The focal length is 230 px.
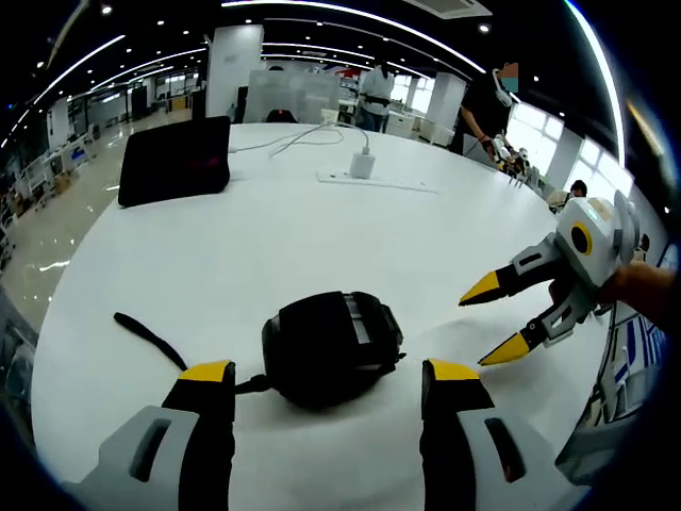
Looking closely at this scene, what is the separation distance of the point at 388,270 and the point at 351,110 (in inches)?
141.85

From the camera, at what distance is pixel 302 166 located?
0.472 m

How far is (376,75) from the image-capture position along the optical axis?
6.670ft

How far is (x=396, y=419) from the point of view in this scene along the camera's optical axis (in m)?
0.148

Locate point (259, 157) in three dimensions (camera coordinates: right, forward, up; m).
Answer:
(-0.185, 0.492, 0.254)

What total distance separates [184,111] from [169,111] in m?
0.439

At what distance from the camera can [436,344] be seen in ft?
0.677

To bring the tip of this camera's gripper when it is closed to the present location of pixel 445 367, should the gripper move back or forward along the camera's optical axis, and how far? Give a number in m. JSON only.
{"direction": "back", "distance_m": 0.027}

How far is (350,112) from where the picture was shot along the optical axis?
2.982 m

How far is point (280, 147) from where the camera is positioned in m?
0.560

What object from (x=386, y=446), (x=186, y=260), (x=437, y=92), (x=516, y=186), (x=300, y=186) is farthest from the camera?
(x=437, y=92)

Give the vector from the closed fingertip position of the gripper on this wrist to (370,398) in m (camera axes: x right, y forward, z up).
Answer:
(0.027, 0.046, -0.058)

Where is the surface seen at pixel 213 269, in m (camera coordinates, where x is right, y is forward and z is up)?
(-0.138, 0.231, -0.011)

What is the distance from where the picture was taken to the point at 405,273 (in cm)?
27.5

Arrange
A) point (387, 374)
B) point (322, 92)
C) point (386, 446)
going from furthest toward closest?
point (322, 92), point (387, 374), point (386, 446)

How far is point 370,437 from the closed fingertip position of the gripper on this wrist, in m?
0.089

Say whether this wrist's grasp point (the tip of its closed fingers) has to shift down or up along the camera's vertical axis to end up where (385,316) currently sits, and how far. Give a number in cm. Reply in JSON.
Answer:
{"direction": "up", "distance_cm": 2.6}

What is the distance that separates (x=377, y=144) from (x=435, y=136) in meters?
5.483

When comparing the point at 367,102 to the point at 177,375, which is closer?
the point at 177,375

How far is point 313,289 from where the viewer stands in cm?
23.6

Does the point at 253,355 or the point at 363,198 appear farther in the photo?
the point at 363,198

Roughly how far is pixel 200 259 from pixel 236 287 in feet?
0.224

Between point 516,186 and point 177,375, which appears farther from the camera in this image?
point 516,186

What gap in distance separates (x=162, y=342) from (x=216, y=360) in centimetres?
5.6

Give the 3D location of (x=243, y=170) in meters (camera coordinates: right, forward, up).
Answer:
(-0.192, 0.421, 0.188)

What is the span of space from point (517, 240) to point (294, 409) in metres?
0.607

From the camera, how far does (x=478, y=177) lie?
810mm
